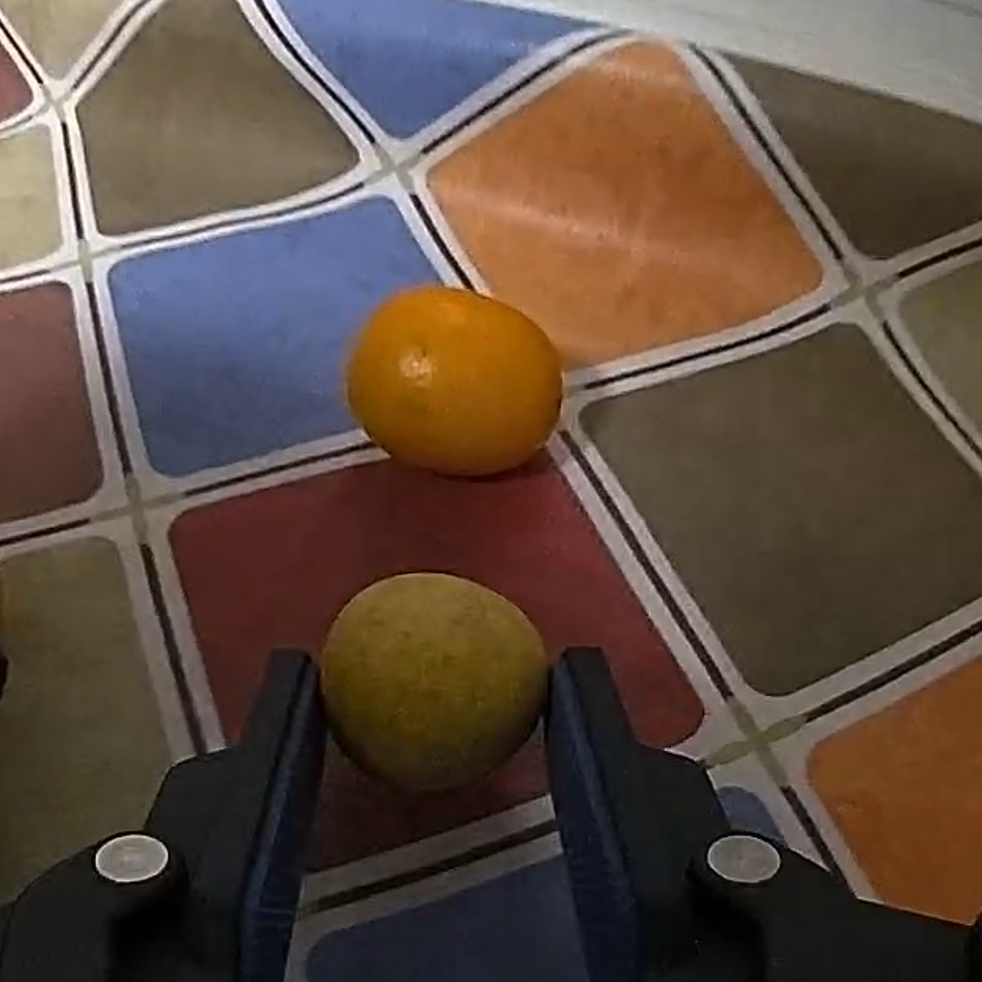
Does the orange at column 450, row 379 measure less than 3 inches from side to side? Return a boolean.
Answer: true
